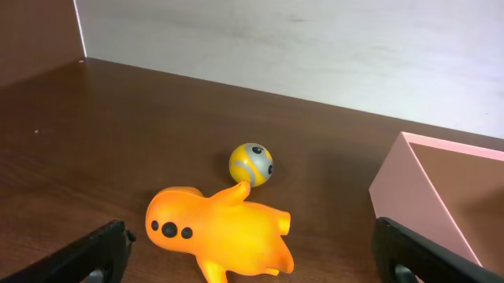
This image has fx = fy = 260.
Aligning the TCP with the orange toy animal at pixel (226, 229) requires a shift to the left.
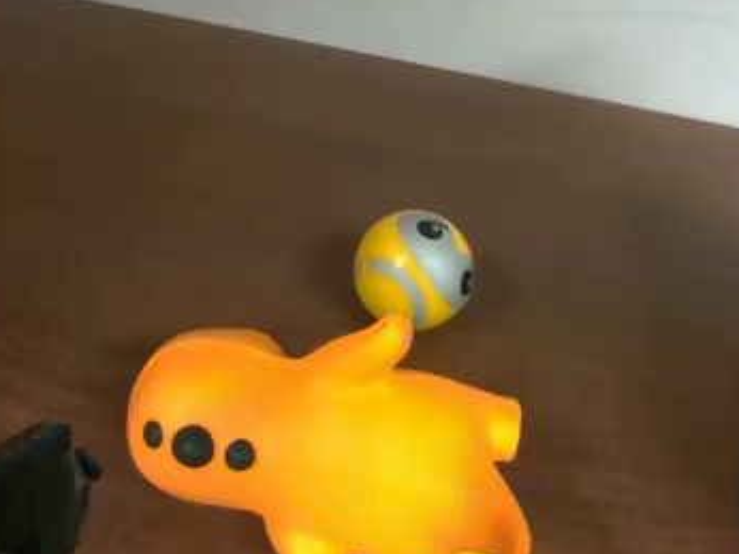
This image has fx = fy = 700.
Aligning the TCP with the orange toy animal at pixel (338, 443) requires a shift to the left.
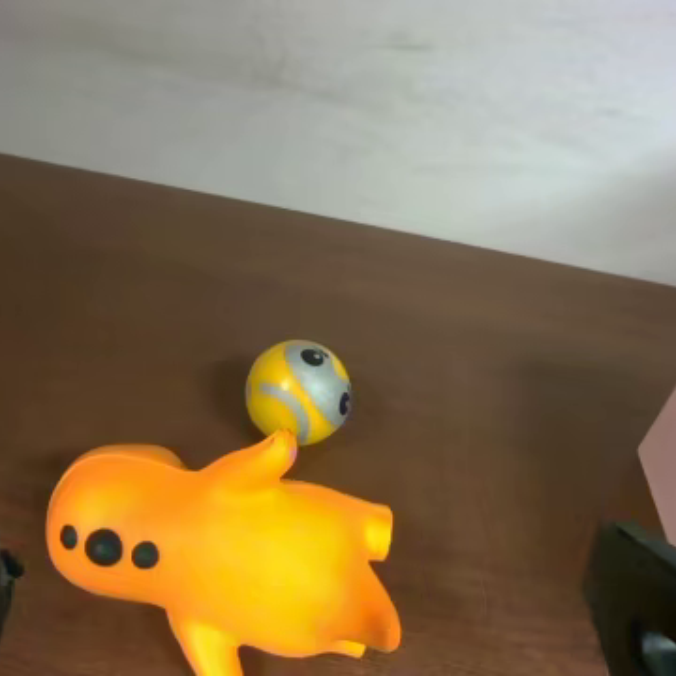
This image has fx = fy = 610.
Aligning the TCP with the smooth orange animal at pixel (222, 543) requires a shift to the left.
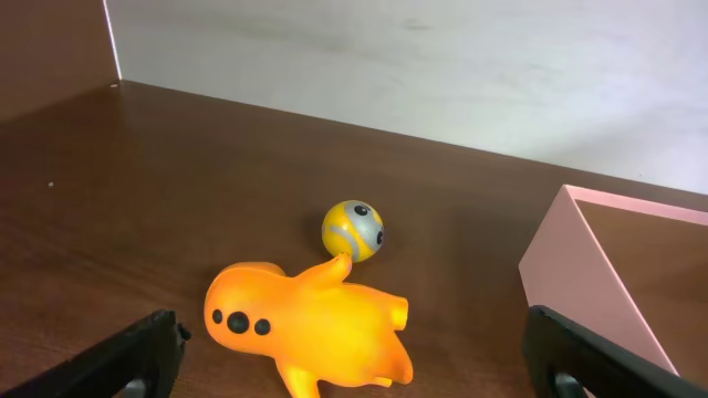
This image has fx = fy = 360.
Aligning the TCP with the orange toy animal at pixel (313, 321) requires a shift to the left.
